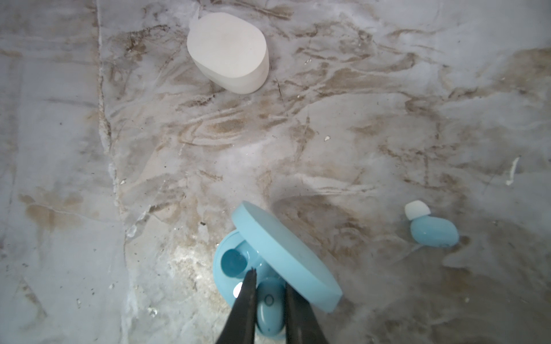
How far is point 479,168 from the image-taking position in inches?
4.68

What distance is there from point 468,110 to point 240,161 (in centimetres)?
15.6

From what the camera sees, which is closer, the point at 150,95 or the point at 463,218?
the point at 463,218

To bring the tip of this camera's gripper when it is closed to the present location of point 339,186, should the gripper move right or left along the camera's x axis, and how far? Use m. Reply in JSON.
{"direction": "right", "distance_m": 0.044}

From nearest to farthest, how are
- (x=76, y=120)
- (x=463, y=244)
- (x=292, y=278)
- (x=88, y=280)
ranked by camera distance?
(x=292, y=278), (x=463, y=244), (x=88, y=280), (x=76, y=120)

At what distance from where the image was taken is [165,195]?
0.140 meters

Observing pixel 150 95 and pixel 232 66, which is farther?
pixel 150 95

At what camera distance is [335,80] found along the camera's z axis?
141 mm

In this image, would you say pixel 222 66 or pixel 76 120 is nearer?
pixel 222 66

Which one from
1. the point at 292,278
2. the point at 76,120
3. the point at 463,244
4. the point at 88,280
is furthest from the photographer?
the point at 76,120

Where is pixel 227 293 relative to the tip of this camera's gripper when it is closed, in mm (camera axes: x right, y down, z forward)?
(-24, 12, 10)

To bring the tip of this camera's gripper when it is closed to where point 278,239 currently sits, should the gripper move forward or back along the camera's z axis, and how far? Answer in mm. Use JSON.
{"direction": "back", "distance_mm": 20}

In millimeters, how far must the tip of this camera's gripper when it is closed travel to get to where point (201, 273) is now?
58

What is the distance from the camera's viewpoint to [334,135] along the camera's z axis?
0.134 m

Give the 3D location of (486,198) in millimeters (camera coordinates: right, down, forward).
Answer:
(130, 15, 115)

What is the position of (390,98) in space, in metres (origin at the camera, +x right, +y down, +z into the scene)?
(0.083, -0.047, 0.134)

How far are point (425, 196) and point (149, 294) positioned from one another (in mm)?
188

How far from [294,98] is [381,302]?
0.133m

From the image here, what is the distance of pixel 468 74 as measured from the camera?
0.131 meters

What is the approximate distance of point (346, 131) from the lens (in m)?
0.133

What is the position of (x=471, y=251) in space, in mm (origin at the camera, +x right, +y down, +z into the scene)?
(116, 44, 111)

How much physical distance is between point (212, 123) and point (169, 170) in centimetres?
4.6

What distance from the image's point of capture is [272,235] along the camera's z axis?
2.93 inches

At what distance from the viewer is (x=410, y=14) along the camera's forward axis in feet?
0.473

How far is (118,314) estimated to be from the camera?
128 mm

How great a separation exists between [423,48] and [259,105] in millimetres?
123

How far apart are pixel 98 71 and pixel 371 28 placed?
0.231 m
